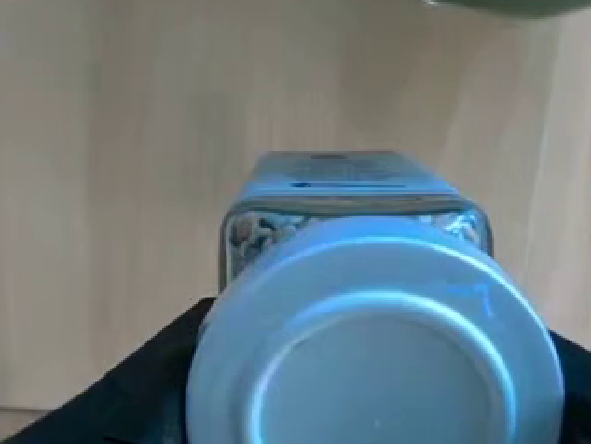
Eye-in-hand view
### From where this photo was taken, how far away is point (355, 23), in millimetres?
about 196 mm

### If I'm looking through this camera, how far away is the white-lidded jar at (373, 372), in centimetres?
about 7 cm

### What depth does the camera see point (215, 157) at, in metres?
about 0.21 m

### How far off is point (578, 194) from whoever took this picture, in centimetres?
about 25 cm

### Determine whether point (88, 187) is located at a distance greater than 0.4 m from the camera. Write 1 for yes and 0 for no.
0

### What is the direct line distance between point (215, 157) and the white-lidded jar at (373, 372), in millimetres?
about 147 mm

